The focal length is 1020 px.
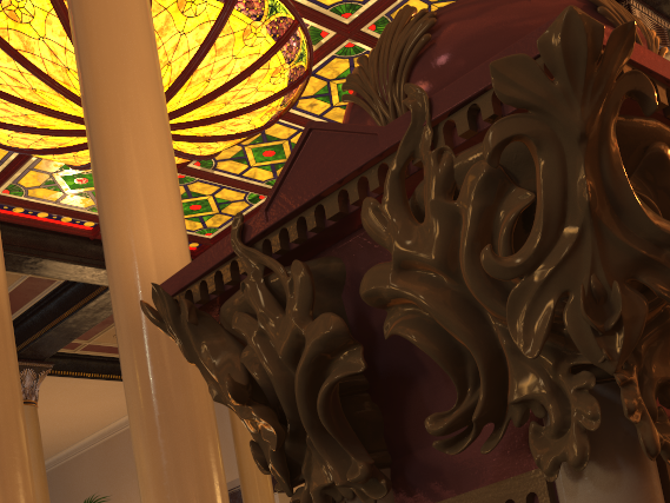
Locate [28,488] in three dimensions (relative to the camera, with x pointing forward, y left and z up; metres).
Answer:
(3.81, 1.09, -0.85)

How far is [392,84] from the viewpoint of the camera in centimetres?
85

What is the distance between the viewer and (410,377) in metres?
0.78

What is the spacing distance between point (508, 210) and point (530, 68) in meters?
0.09

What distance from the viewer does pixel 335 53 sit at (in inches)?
369

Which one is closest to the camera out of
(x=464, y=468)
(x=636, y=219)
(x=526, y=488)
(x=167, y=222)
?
(x=636, y=219)

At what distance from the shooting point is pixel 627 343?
0.63 metres

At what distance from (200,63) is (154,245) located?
407cm

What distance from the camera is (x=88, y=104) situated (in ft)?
16.2

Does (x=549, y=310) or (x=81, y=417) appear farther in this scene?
(x=81, y=417)

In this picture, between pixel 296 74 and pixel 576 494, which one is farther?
pixel 296 74

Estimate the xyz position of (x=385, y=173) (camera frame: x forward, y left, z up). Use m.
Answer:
(0.74, -0.03, 0.05)

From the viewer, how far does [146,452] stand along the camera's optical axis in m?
4.30

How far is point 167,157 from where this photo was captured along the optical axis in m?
4.87

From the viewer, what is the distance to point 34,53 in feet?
26.9

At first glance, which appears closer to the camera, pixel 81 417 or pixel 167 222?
pixel 167 222

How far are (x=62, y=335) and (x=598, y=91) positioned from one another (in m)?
13.4

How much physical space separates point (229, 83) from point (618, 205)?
826 cm

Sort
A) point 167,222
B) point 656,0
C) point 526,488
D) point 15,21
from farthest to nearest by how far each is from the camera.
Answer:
point 656,0, point 15,21, point 167,222, point 526,488

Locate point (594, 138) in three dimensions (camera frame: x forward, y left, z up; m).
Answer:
(0.62, -0.15, 0.07)

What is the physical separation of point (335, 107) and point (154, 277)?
19.0 feet

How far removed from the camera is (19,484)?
148 inches

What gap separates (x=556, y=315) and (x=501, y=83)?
0.14 m
